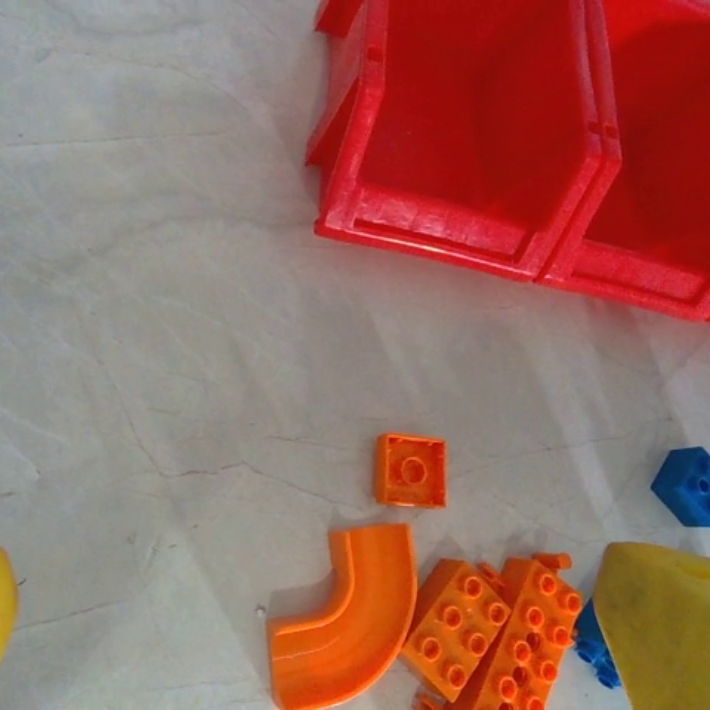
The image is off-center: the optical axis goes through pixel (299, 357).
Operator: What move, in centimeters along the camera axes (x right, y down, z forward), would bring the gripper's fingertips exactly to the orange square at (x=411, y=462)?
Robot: 5.2, 1.4, 17.7
